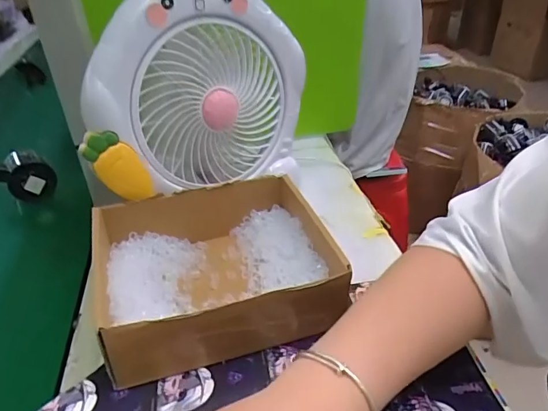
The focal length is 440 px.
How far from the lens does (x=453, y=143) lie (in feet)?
4.64

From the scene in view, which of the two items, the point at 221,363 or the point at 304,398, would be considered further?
the point at 221,363

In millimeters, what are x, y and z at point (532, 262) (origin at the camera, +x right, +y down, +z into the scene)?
(175, 39, 300)

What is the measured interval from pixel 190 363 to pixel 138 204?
0.569ft

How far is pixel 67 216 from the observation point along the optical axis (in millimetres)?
634

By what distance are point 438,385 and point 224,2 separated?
41.1 centimetres

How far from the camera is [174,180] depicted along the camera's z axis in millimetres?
489

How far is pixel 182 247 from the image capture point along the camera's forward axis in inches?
19.04

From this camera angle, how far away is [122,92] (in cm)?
42.4

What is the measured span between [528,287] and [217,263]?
0.948 feet

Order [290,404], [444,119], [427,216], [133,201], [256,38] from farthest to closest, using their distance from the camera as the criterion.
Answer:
[427,216] > [444,119] > [256,38] > [133,201] > [290,404]

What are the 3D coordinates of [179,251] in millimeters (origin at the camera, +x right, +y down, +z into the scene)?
(-102, 50, 479)

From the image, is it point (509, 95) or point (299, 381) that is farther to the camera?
point (509, 95)

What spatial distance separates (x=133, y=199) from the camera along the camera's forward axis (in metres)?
0.46

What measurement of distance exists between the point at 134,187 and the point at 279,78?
212 mm

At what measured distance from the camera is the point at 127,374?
13.73 inches

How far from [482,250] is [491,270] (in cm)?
1.6

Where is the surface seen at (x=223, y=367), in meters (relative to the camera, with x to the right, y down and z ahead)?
(-0.043, 0.137, 0.373)

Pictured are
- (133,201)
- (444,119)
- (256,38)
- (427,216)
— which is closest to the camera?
(133,201)

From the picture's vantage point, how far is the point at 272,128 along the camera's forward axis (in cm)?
53.8

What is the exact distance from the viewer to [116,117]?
0.44 m

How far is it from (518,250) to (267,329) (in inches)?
7.95

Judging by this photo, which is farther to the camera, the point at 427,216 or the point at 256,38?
the point at 427,216
